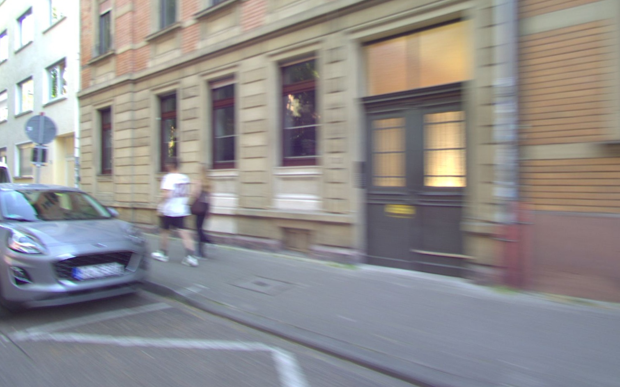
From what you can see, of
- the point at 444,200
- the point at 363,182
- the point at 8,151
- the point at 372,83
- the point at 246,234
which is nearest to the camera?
the point at 444,200

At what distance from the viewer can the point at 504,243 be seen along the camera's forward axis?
5.26 metres

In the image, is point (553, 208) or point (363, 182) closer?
point (553, 208)

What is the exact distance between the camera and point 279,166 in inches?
306

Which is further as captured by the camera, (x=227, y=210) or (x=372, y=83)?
(x=227, y=210)

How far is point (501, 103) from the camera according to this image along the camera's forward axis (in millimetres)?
5224

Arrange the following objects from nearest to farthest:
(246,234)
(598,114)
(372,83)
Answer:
(598,114), (372,83), (246,234)

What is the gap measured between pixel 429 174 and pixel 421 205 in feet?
1.53

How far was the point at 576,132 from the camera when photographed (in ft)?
15.8

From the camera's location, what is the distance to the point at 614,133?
15.1 feet

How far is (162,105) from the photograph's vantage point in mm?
10664

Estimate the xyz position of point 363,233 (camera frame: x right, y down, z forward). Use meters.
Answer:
(0.87, 0.63, 6.78)

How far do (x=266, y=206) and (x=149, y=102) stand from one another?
16.6 feet

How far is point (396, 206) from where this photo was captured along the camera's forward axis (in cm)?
644

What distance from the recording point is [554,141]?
4.98m

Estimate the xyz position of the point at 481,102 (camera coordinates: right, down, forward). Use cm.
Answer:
(223, -116, 541)

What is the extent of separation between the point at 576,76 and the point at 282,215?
4.82m

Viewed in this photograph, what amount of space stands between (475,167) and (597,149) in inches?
54.1

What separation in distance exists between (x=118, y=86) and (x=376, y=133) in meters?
8.34

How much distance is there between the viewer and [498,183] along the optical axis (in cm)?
528

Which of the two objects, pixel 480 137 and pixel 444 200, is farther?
pixel 444 200

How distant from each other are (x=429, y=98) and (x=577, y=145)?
1988 mm

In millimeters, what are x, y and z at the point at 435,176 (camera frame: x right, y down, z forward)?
(1829, -240, 6082)
